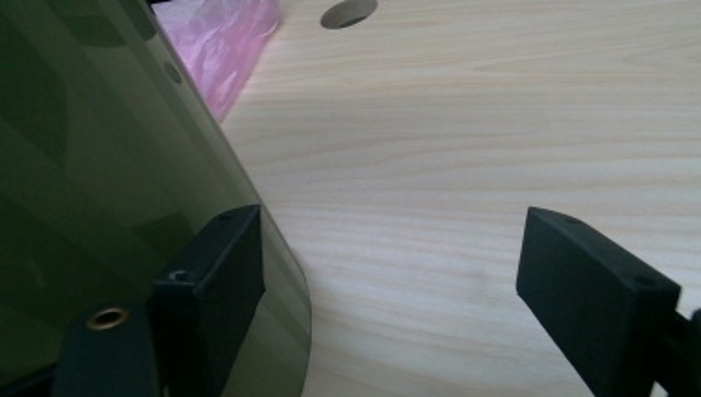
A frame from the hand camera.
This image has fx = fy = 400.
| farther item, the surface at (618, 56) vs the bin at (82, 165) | the surface at (618, 56) |
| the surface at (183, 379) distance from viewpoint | 6.7 cm |
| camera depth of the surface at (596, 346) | 7.4 cm |
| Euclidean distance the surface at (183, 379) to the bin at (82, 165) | 3.9 cm |
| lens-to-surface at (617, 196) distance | 15.7 cm |
